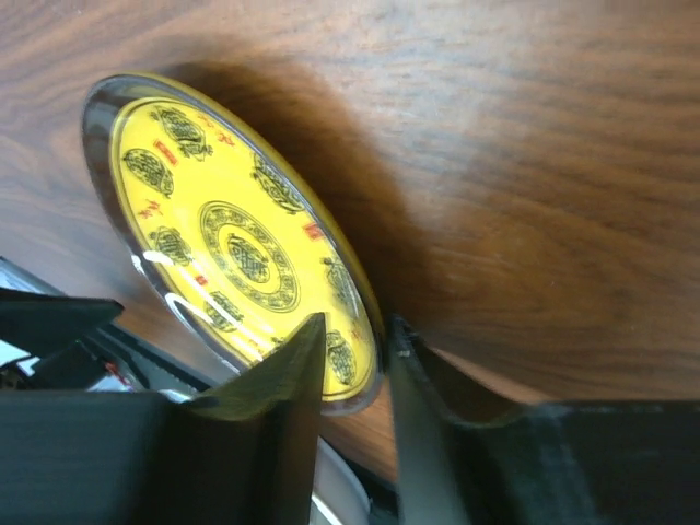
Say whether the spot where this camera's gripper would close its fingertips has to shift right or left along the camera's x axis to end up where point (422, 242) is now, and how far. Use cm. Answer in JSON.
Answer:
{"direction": "right", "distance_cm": 1.9}

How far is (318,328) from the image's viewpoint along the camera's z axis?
0.125 m

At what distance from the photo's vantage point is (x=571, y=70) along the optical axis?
76 millimetres

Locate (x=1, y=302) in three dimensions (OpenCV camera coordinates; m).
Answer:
(-0.232, 0.021, 0.276)

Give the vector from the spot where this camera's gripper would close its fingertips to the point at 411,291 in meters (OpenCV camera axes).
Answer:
(0.018, -0.011, -0.014)

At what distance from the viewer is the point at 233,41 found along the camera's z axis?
0.384 feet

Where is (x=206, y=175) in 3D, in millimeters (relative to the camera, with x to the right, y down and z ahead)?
(-55, -34, 154)

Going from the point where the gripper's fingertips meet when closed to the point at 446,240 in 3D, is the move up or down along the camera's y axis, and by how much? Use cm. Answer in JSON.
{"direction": "up", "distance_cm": 2.6}

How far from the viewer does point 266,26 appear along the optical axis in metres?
0.108

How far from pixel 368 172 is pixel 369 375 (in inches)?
2.93

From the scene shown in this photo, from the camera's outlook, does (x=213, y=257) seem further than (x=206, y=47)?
Yes

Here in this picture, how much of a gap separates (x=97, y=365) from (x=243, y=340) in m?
0.382

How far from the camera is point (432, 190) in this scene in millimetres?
109

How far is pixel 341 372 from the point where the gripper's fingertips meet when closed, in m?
0.033

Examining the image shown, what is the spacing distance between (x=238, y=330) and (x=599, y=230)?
0.172 m

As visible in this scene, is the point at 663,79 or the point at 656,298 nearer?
the point at 663,79

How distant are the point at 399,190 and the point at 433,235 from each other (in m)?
0.015

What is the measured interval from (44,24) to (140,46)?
0.208 feet

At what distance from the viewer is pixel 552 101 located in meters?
0.081

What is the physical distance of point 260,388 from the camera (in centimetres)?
8.2

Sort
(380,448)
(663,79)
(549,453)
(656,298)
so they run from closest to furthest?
(549,453), (663,79), (656,298), (380,448)

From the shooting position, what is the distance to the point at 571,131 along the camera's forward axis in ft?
0.268

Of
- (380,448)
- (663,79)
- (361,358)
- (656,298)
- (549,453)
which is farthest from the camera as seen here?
(380,448)

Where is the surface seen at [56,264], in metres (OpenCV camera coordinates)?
(-0.295, -0.005, 0.415)

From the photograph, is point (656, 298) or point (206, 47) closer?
point (656, 298)

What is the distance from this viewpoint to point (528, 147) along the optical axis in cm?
8.8

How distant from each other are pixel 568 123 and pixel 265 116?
0.084 metres
